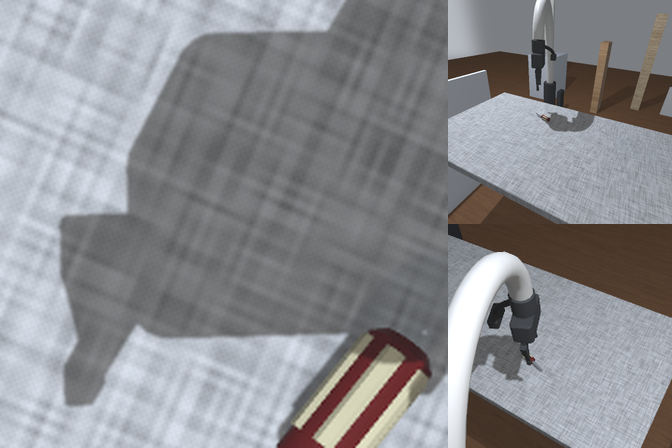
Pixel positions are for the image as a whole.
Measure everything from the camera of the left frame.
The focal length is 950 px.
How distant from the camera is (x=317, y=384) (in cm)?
26.6

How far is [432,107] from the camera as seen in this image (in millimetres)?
280

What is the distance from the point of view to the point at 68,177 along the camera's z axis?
0.855ft

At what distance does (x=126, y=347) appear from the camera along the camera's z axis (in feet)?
0.85

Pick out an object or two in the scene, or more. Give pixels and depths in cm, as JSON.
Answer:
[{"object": "screwdriver", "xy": [328, 441], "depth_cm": 24.3}]

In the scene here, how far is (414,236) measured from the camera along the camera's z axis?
0.28m

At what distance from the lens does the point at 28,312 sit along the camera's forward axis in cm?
25.5
